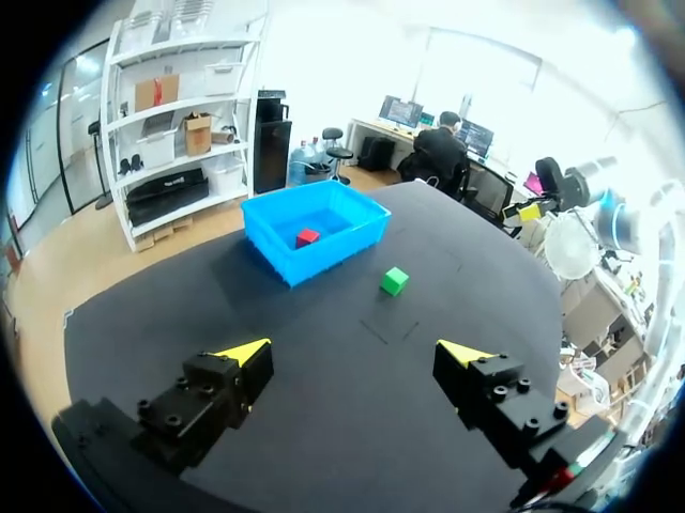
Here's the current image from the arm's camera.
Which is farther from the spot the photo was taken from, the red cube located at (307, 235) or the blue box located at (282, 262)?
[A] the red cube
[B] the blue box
[A] the red cube
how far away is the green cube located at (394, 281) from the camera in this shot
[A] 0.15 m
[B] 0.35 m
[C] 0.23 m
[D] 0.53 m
[B] 0.35 m
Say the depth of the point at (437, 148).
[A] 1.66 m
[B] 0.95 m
[A] 1.66 m
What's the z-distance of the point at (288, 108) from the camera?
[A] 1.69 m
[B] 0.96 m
[A] 1.69 m
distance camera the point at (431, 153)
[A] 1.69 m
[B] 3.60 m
[A] 1.69 m
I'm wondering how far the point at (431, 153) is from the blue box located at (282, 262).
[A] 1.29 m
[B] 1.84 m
[B] 1.84 m
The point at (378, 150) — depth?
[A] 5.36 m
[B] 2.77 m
[B] 2.77 m
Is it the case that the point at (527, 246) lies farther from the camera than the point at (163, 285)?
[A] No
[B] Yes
[B] Yes
